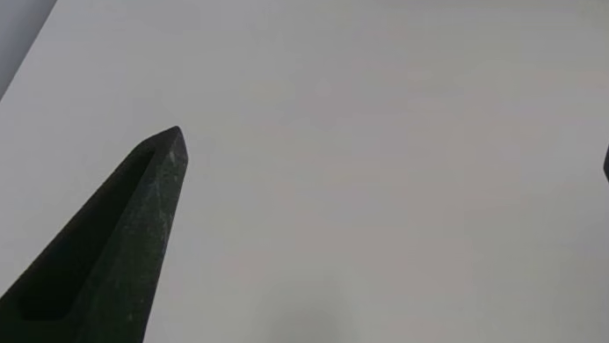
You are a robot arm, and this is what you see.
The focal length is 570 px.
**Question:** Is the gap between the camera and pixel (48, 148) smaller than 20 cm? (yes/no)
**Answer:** no

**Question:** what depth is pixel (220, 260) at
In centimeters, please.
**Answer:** 28.5 cm

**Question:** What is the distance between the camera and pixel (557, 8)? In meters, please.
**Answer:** 0.394 m

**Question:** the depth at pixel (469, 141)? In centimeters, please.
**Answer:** 32.1 cm

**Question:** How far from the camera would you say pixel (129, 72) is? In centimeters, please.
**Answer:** 37.9 cm

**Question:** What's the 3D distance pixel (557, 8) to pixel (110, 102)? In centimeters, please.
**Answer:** 31.4 cm

